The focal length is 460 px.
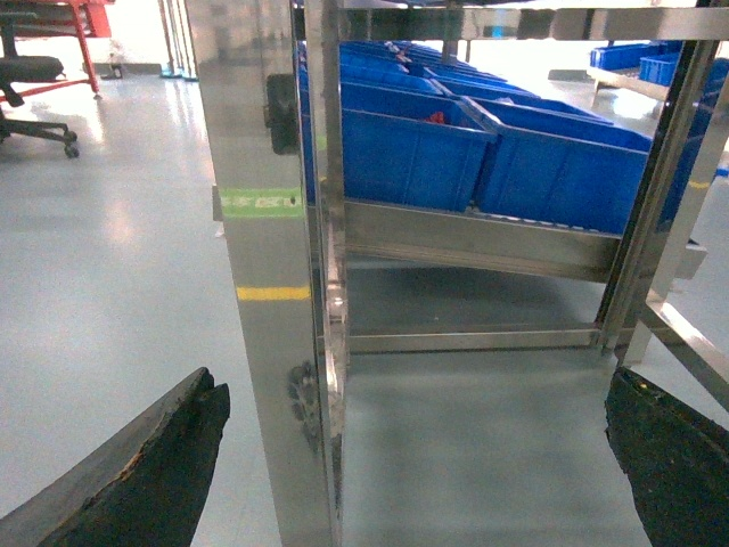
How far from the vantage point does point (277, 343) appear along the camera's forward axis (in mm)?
245

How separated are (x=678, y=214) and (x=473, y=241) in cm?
34.2

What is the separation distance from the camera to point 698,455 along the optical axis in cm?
7.5

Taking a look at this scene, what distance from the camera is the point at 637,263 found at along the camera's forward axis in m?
0.843

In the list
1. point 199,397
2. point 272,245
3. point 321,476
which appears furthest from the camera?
point 321,476

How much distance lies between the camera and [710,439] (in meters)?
0.073

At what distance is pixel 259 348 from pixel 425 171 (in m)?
0.690

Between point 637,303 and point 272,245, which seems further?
point 637,303

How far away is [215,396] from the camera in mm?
94

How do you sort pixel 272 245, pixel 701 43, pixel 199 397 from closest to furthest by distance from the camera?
pixel 199 397
pixel 272 245
pixel 701 43

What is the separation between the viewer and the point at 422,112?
1.116 m

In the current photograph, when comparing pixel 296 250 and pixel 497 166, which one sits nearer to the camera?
pixel 296 250

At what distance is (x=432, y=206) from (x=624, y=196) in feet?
1.299

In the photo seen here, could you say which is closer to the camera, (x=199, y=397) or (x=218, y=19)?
(x=199, y=397)

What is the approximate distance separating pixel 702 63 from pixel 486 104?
0.513 metres

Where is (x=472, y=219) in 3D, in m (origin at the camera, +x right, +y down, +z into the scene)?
(0.190, -0.122, 0.866)

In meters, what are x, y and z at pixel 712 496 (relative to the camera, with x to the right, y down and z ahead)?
(0.054, 0.034, 0.072)

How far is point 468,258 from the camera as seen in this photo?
2.995 feet

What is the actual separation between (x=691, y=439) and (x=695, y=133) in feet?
2.649

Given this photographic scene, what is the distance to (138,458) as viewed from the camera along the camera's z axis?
0.070m

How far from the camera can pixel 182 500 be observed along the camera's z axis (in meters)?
0.082

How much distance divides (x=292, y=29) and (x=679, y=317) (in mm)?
843

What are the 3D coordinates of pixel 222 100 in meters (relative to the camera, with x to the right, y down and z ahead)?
(-0.062, -0.076, 0.190)
